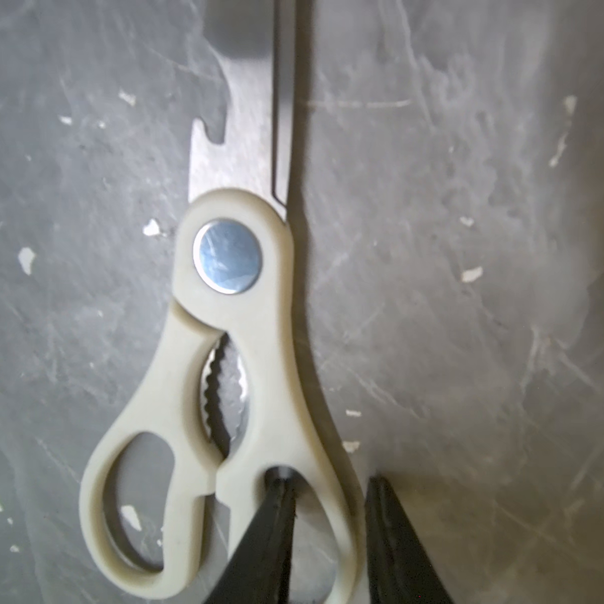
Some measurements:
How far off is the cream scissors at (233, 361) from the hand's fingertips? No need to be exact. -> Roughly 4 centimeters
